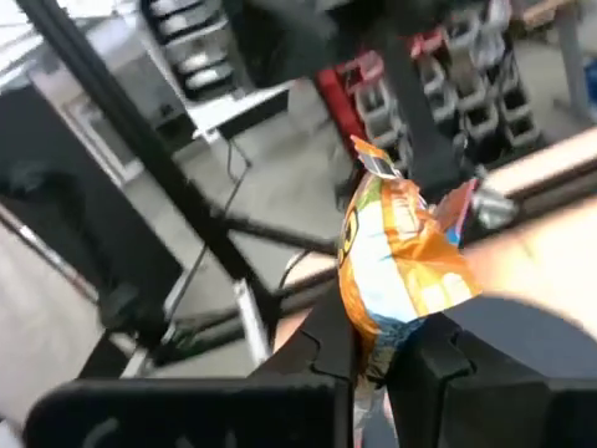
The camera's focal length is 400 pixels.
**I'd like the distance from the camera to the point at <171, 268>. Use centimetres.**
317.6 cm.

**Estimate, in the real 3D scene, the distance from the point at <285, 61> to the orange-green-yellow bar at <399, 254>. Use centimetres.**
14.1 cm.

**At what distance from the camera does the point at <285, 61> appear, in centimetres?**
18.9 cm.

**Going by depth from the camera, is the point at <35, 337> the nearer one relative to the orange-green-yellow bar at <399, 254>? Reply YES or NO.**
NO.

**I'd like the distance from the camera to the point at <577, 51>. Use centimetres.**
215.7 cm.

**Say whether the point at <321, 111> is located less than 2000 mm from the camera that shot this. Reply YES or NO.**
NO.

